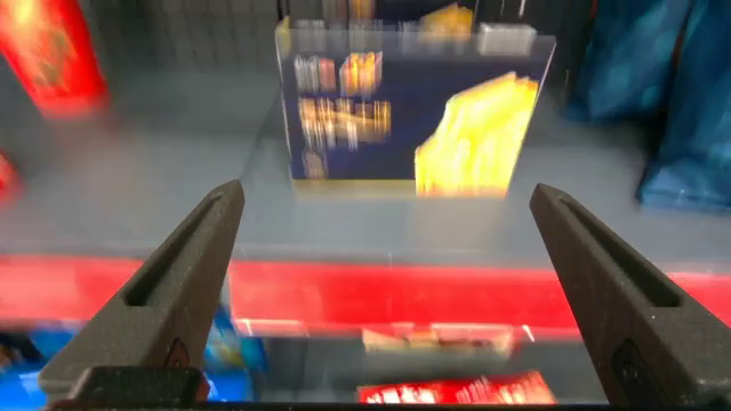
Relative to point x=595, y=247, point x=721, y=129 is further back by 16.0 cm.
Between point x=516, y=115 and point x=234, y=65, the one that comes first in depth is point x=516, y=115.
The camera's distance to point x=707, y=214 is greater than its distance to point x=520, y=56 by 3.8 cm.
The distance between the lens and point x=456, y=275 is 22.5 cm.
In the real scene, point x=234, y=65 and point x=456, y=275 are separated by 37.1 cm, point to point.
